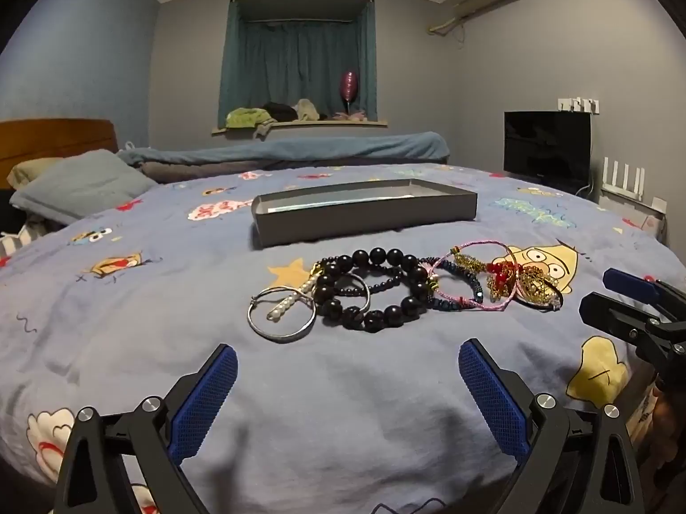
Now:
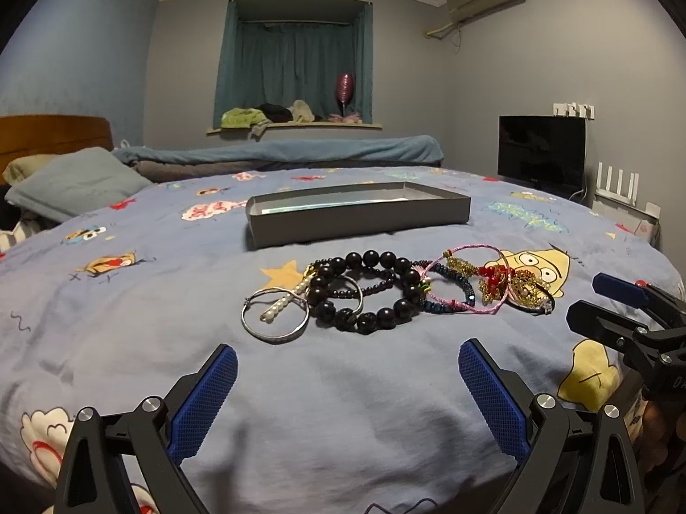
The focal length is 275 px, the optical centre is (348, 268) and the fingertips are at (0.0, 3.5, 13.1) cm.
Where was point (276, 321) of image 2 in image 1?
[282, 320]
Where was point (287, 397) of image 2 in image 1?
[294, 396]
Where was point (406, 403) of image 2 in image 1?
[415, 402]
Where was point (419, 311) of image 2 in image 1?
[427, 308]
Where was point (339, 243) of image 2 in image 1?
[346, 241]
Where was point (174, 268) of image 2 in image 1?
[180, 267]
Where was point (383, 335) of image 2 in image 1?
[390, 333]
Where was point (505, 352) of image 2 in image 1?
[514, 349]
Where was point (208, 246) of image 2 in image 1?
[215, 245]
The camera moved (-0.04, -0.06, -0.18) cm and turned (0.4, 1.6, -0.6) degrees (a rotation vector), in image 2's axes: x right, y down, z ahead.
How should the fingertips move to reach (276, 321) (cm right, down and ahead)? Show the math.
In image 1: (282, 320)
Lens distortion: small
Without the rotation = (282, 320) rotated by (-0.4, -1.6, 0.6) degrees = (273, 322)
Disparity in x = 273 - 276 = -3 px, too small to triangulate
Depth ≈ 18.5 cm
Right of the camera ≈ -5.0 cm
Down from the camera ≈ 3.7 cm
Offset = (right, down, depth) - fingertips = (-5.0, 3.7, 18.5) - (0.0, 3.5, 13.1) = (-5.0, 0.2, 5.4) cm
Between the fingers? no
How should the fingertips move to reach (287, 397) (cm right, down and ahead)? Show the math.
In image 1: (294, 396)
Lens distortion: too large to triangulate
Depth ≈ 13.0 cm
Right of the camera ≈ -3.2 cm
Down from the camera ≈ 6.7 cm
Offset = (right, down, depth) - fingertips = (-3.2, 6.7, 13.0) - (0.0, 3.5, 13.1) = (-3.2, 3.2, -0.1) cm
Between the fingers? no
